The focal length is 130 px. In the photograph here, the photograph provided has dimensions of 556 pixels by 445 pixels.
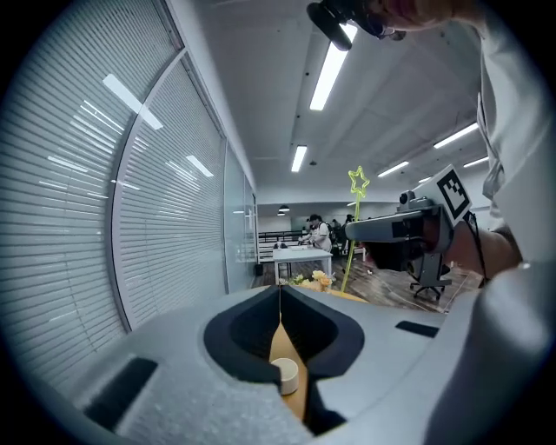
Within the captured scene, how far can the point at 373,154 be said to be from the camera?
3.677m

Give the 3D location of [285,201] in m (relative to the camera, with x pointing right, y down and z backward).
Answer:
(0.253, -0.740, -4.711)

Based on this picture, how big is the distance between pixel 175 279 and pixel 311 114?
3.484 meters

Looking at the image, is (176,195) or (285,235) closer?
(176,195)

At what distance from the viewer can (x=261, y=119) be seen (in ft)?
7.885

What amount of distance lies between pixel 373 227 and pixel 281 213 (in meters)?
5.295

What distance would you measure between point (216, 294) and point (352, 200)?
5316mm

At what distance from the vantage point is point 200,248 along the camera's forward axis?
0.878 metres

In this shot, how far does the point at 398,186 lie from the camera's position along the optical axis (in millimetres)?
4642

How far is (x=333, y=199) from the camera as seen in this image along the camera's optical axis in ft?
15.587

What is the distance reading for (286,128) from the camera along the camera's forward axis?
271.6cm

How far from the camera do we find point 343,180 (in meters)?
4.698

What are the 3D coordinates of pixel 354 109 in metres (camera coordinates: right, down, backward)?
(1.647, -2.428, -2.067)

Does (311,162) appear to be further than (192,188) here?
Yes

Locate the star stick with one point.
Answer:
[356, 182]

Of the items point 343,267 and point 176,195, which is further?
point 343,267

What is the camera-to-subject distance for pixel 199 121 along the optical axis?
2.556 feet

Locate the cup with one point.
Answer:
(284, 375)

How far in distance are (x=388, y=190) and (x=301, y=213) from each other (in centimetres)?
406.3
